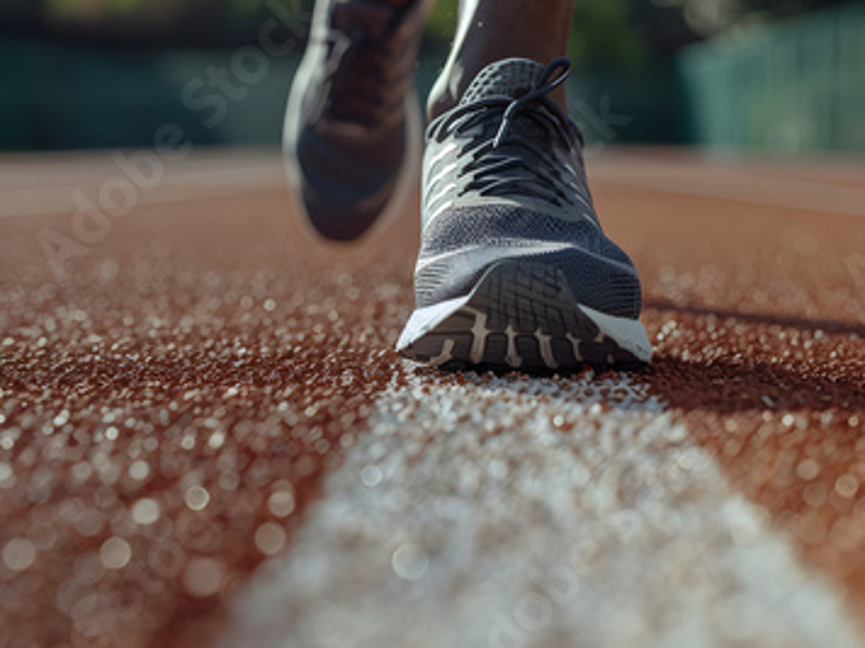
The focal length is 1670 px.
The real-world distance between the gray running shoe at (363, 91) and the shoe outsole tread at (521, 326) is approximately 50.0 centimetres.
